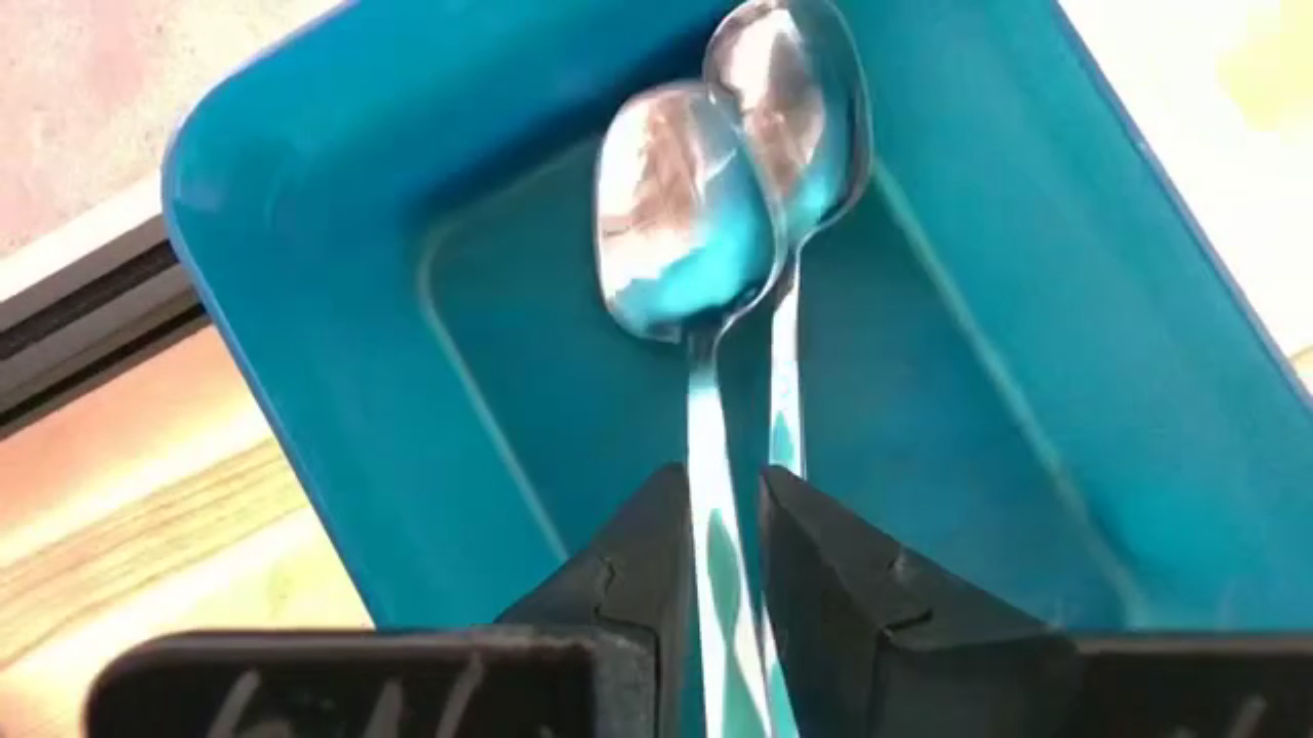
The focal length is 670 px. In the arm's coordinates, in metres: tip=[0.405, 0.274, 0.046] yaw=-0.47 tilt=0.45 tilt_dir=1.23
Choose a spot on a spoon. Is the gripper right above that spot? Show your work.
Spoon: pixel (690, 247)
Spot straight below the gripper: (720, 478)
Offset right in the picture ≈ -0.005 m
Offset up in the picture ≈ 0.043 m
Picture right, in the arm's axes = (cos(yaw), sin(yaw)) = (cos(-0.47), sin(-0.47)) = (0.892, -0.453)
Picture up, in the arm's axes = (-sin(yaw), cos(yaw)) = (0.453, 0.892)
Move = offset right * picture right + offset up * picture up = -0.005 * (0.892, -0.453) + 0.043 * (0.453, 0.892) = (0.015, 0.041) m
Goal = tip + move = (0.405, 0.274) + (0.015, 0.041) = (0.420, 0.315) m
Length of the move = sqrt(0.015^2 + 0.041^2) = 0.044 m
Lined up (within 0.02 m)? 0.044 >= 0.02, so no
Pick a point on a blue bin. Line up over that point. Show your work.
Blue bin: pixel (1059, 419)
Spot straight below the gripper: (720, 478)
Offset right in the picture ≈ 0.070 m
Offset up in the picture ≈ 0.012 m
Picture right, in the arm's axes = (cos(yaw), sin(yaw)) = (cos(-0.47), sin(-0.47)) = (0.892, -0.453)
Picture up, in the arm's axes = (-sin(yaw), cos(yaw)) = (0.453, 0.892)
Move = offset right * picture right + offset up * picture up = 0.070 * (0.892, -0.453) + 0.012 * (0.453, 0.892) = (0.068, -0.021) m
Goal = tip + move = (0.405, 0.274) + (0.068, -0.021) = (0.473, 0.253) m
Length of the move = sqrt(0.068^2 + (-0.021)^2) = 0.071 m
Lined up to begin with (within 0.02 m)? 0.071 >= 0.02, so no
